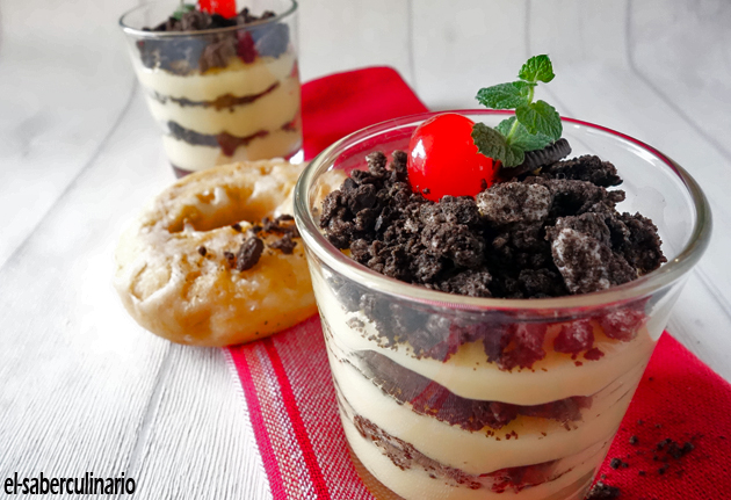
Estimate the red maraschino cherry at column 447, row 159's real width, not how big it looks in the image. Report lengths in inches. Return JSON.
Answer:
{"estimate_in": 0.8}
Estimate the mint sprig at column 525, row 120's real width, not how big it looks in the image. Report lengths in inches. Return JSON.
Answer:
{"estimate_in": 0.8}
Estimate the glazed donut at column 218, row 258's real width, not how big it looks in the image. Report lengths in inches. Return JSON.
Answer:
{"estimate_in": 2.9}
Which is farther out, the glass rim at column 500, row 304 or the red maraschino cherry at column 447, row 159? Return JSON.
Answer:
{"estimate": "red maraschino cherry"}
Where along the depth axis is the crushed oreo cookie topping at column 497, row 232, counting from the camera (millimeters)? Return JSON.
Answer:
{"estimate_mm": 186}
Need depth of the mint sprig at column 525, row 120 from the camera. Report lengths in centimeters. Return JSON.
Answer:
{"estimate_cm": 19.9}
